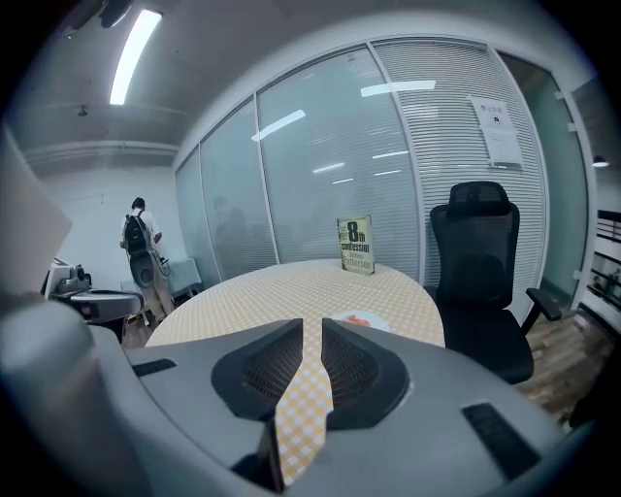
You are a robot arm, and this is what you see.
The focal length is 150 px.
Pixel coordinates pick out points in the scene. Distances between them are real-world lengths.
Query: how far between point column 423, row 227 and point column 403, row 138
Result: Around 55.0 cm
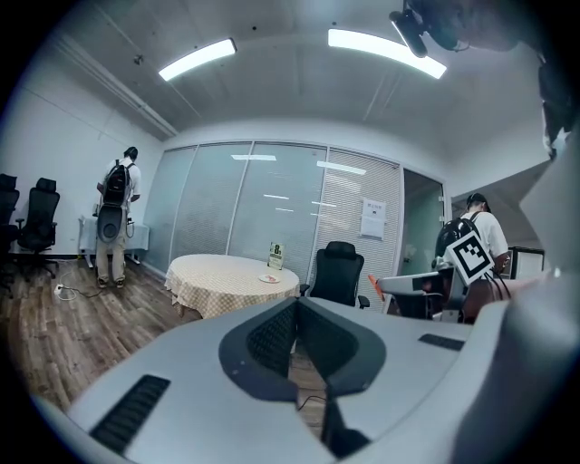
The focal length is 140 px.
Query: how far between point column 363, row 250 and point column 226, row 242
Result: Around 174.6 cm
